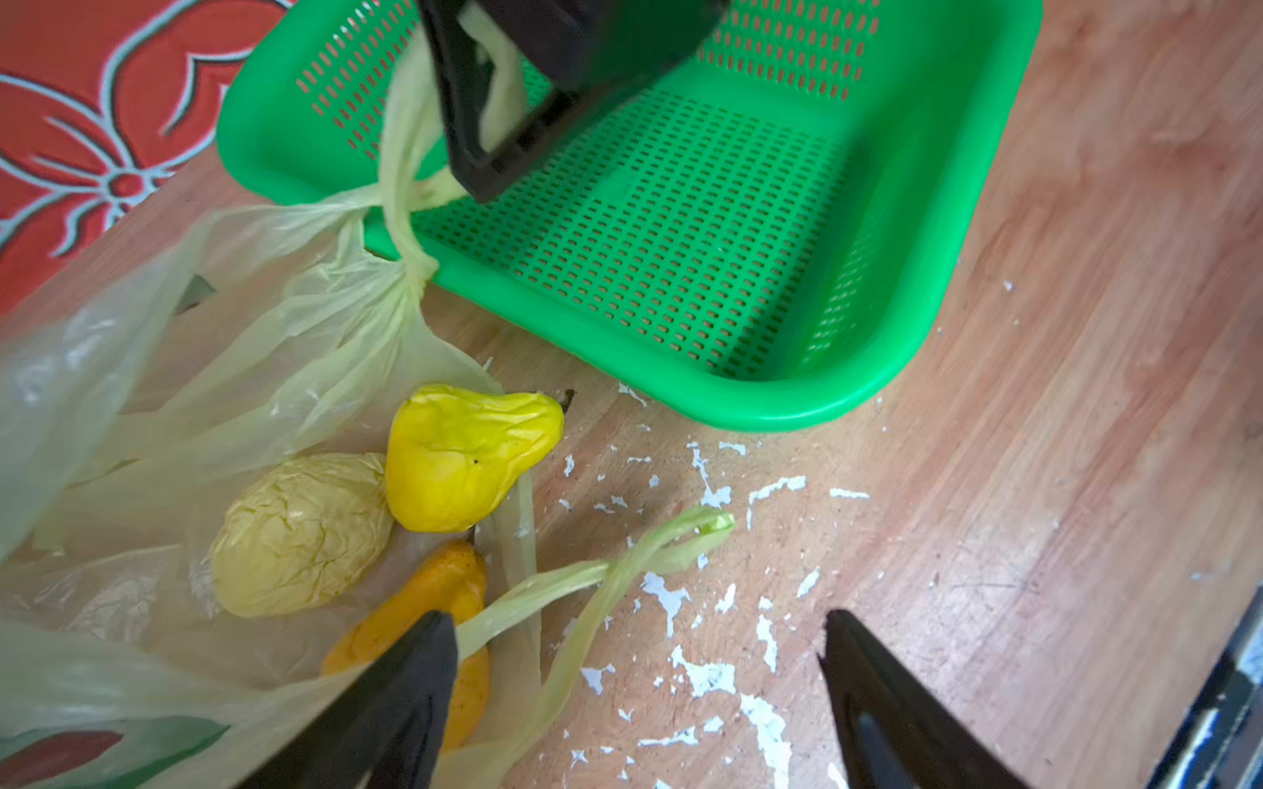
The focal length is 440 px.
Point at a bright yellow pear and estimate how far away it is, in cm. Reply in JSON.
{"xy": [471, 457], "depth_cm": 20.6}
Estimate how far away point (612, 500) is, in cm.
24.3
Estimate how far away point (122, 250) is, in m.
0.36
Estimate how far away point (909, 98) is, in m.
0.25
